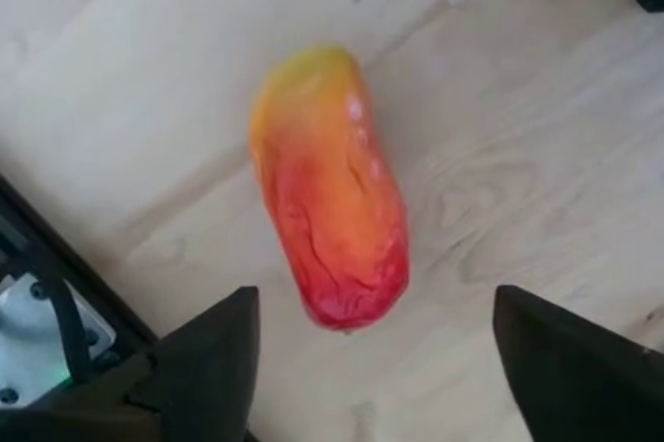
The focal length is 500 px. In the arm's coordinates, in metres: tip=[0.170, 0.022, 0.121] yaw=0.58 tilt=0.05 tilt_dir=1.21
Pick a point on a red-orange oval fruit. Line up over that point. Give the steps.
Red-orange oval fruit: at (326, 179)
Going straight down, the gripper lands at: (347, 196)
Gap right in the image: about -0.008 m
Gap up in the image: about 0.006 m
Image right, in the arm's axes = (cos(yaw), sin(yaw)) = (cos(0.58), sin(0.58)) = (0.836, 0.548)
Image up, in the arm's axes = (-sin(yaw), cos(yaw)) = (-0.548, 0.836)
Move = gap right * image right + gap up * image up = -0.008 * (0.836, 0.548) + 0.006 * (-0.548, 0.836) = (-0.010, 0.001) m
Goal = tip + move = (0.170, 0.022) + (-0.010, 0.001) = (0.160, 0.023) m
Length of the move = sqrt((-0.010)^2 + 0.001^2) = 0.010 m
Lined up already (within 0.02 m)? 0.010 < 0.02, so yes
